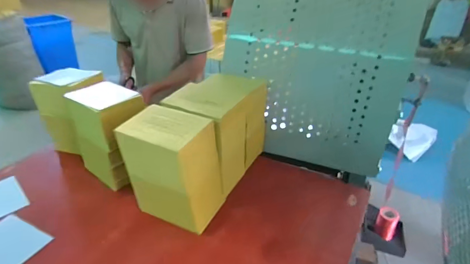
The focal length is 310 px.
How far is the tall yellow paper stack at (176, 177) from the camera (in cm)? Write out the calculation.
Edge pixels: (169, 108), (169, 222)
Real span ≈ 24.6 cm
Apparent span = 222 − 108 = 114 px
Distance = focal length × real span ÷ apparent span = 310 × 24.6 ÷ 114 = 66.9 cm
